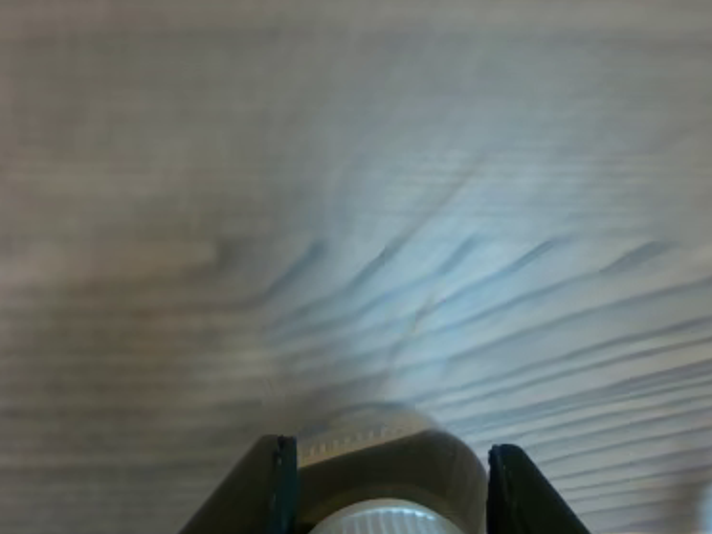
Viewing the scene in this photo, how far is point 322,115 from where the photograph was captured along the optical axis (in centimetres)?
23.7

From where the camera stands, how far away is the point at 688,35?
0.250m

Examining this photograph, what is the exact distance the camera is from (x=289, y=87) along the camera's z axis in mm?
237

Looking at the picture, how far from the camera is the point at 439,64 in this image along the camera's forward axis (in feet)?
0.793

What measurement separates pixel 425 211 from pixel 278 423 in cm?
9.6

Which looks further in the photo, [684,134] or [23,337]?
[684,134]

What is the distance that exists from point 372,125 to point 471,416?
0.117 metres

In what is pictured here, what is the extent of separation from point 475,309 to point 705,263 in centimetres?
9.8

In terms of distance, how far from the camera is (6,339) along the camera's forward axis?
225 millimetres

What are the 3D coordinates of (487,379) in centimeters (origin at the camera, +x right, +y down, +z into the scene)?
(5.0, 4.3, 23.7)

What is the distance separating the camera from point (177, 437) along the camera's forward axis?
8.95 inches

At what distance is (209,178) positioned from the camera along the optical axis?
233mm

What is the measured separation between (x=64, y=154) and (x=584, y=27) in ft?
0.684

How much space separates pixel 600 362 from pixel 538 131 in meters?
0.095

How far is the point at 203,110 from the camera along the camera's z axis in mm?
234

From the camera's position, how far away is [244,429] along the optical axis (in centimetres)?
22.9

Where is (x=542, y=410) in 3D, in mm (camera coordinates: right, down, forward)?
(72, 55, 238)

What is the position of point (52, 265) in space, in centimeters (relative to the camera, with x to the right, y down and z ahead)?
(-10.8, -0.1, 22.8)

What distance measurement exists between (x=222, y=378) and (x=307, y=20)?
139 millimetres
